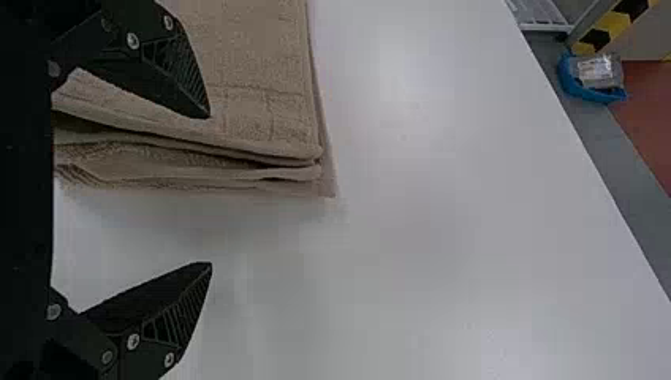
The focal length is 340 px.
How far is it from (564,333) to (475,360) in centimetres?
7.4

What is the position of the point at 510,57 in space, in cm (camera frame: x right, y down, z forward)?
(18.0, -13.8, 36.1)

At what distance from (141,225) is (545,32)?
2315mm

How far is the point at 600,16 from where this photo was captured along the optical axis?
1757 mm

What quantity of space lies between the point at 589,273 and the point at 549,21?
2097mm

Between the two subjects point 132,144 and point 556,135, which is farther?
point 556,135

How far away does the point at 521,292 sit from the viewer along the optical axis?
242 millimetres

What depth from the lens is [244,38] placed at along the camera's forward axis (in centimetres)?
27.2

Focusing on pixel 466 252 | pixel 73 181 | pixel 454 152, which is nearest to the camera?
pixel 73 181

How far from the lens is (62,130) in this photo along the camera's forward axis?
0.646 ft

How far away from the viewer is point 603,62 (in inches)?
66.86

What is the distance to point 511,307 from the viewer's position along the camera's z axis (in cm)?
23.5

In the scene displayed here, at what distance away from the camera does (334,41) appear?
12.29 inches

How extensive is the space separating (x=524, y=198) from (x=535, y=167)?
1.52 inches

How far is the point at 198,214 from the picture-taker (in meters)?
0.21

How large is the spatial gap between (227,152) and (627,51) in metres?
2.56

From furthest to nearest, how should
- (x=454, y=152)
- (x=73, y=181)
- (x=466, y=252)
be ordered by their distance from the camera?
(x=454, y=152)
(x=466, y=252)
(x=73, y=181)

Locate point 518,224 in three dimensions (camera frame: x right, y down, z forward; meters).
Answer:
(0.139, 0.028, 0.268)

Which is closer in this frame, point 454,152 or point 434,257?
point 434,257

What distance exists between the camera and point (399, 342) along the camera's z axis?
0.679 ft

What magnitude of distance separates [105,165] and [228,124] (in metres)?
0.08

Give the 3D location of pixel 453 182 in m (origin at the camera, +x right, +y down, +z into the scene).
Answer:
(0.089, -0.004, 0.272)

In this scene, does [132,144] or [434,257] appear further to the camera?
[434,257]
